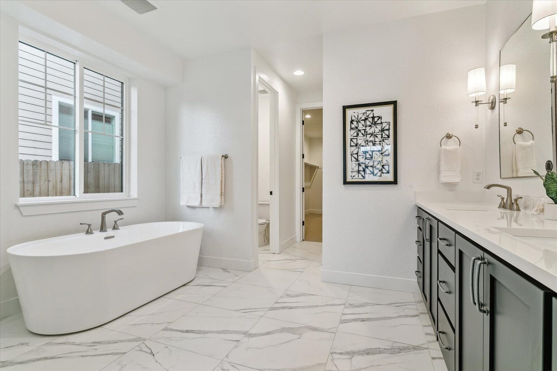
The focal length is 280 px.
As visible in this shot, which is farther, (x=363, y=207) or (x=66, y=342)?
(x=363, y=207)

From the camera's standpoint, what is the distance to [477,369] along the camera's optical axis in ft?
3.27

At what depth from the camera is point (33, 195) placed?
2.50m

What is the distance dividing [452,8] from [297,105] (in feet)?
8.83

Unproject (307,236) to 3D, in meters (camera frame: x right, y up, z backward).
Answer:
(0.56, -0.99, -5.45)

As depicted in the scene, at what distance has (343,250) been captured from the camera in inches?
114

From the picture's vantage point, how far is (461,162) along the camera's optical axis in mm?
2529

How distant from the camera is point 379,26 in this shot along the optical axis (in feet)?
9.07

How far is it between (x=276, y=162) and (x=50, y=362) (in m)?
3.04

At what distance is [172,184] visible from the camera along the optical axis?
12.3 feet

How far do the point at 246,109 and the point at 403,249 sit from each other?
2272 mm

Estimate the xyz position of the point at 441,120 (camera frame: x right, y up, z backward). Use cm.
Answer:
(150, 60, -258)

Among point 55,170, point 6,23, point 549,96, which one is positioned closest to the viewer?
point 549,96

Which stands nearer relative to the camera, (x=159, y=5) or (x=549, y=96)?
(x=549, y=96)

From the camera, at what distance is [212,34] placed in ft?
9.95

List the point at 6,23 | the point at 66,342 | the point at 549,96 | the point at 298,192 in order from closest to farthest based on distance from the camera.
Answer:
the point at 549,96 → the point at 66,342 → the point at 6,23 → the point at 298,192

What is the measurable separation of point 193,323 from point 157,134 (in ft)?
8.25

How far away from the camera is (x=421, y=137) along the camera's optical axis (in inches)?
104

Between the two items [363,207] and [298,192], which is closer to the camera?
[363,207]

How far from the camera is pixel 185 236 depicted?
2.85 metres

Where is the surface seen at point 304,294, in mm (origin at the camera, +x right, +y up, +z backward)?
(243, -1025, -2643)

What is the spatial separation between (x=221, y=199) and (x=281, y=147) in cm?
132

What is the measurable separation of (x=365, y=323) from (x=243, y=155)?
2.15m
